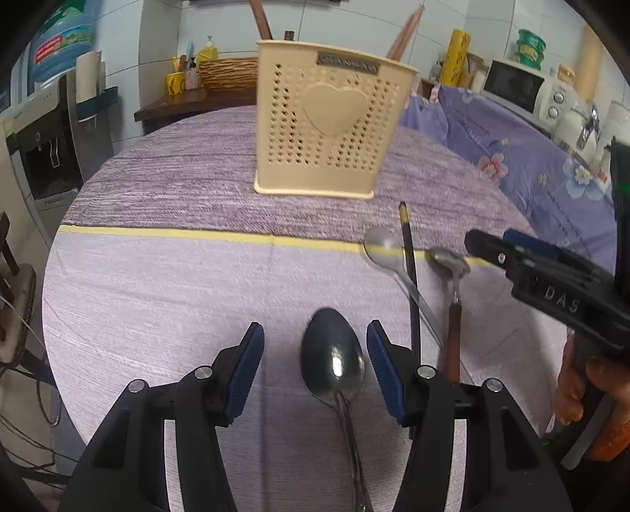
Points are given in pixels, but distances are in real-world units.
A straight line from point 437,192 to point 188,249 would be 32.1 cm long.
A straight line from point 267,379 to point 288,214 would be 14.7 cm long.
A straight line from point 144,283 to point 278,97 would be 18.0 cm long.
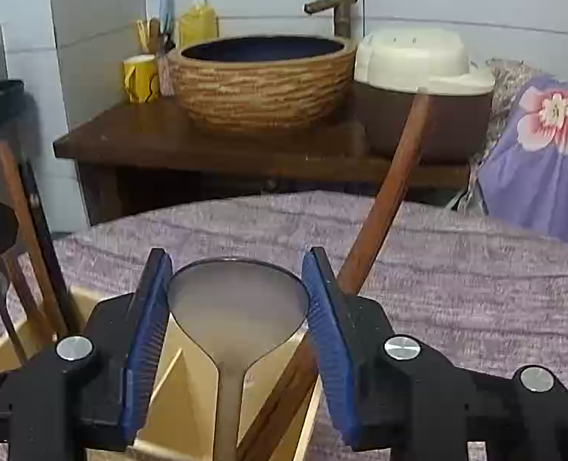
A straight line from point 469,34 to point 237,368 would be 110.5 cm long.
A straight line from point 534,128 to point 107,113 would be 88.9 cm long.
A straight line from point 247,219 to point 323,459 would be 33.4 cm long.
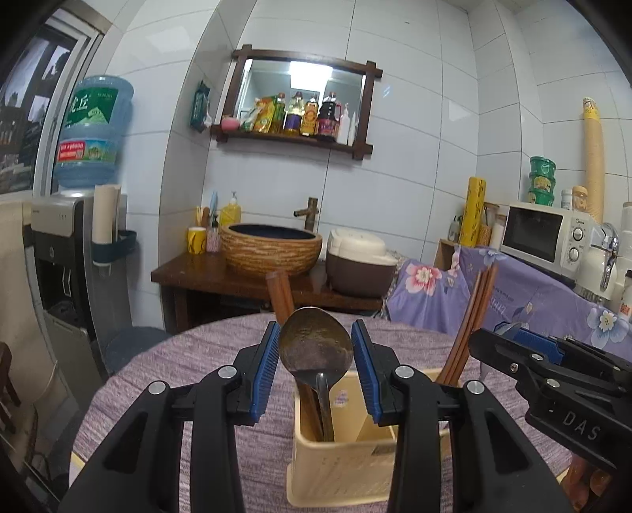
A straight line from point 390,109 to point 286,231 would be 82.9 cm long.
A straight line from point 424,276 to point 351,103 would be 89.2 cm long.
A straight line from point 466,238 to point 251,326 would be 104.6 cm long.
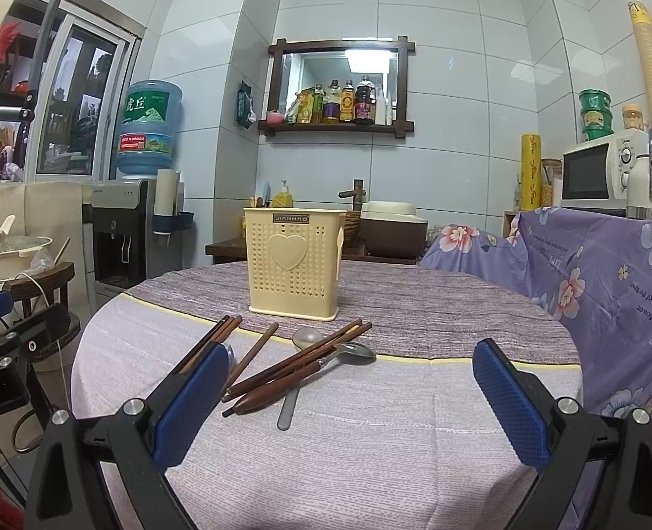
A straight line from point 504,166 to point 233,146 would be 128.8 cm long.
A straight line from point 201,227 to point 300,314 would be 91.6 cm long.
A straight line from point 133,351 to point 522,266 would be 112.0 cm long.
